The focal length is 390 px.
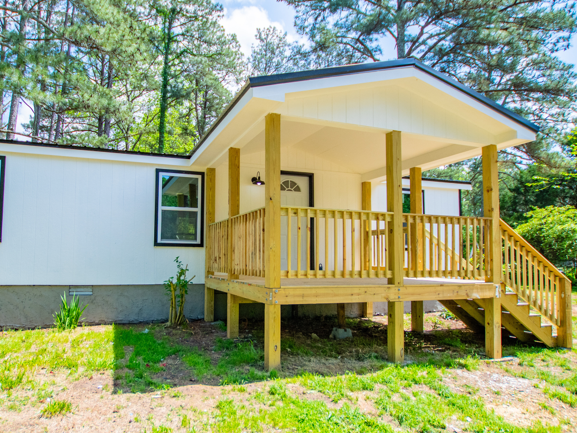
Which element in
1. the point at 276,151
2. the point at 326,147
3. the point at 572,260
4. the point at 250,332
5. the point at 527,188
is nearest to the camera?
the point at 276,151

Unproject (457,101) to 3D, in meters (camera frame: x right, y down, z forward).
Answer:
(2.26, -1.57, 6.01)

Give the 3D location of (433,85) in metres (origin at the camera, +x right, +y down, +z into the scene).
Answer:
(1.89, -1.75, 5.82)

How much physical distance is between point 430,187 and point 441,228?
40.1 inches

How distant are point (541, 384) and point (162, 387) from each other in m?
4.06

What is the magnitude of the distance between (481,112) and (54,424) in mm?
6355

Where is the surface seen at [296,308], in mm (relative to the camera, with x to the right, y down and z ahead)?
(113, 1882, 8002)

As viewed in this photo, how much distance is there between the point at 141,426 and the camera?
9.48 feet

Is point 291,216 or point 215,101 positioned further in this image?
point 215,101

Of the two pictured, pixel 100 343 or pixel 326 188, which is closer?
pixel 100 343

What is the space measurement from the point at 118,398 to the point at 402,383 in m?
2.96

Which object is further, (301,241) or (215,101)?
(215,101)

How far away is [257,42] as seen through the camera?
768 inches

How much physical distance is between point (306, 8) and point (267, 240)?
12932mm

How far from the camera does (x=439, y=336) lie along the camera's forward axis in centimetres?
714

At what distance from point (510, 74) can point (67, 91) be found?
1493cm

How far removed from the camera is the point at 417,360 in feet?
17.7

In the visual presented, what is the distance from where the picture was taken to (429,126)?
605cm

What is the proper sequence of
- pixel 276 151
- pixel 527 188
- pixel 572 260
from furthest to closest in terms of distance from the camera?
1. pixel 527 188
2. pixel 572 260
3. pixel 276 151

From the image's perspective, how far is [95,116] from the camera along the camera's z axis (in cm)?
1437

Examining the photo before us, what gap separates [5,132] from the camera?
11210 millimetres

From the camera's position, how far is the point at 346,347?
5912mm

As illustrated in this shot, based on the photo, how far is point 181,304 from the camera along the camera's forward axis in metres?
6.62
